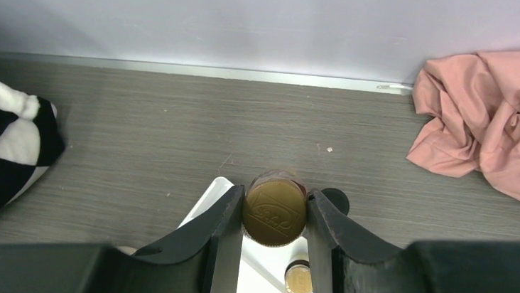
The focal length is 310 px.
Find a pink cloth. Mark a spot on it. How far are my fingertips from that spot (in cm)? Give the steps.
Where the fingertips would meet: at (273, 192), depth ≈ 14.9 cm
Pink cloth: at (501, 98), depth ≈ 39.4 cm
Forward = object depth - fingertip depth = 39.4 - 14.9 = 24.5 cm
Right of the fingertips ≈ 29.1 cm
Down from the fingertips ≈ -9.2 cm
Distance = √(forward² + right² + down²) = √(24.5² + 29.1² + (-9.2)²) = 39.1 cm
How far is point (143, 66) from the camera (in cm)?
56.1
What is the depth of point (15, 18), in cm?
50.9
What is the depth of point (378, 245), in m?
0.077
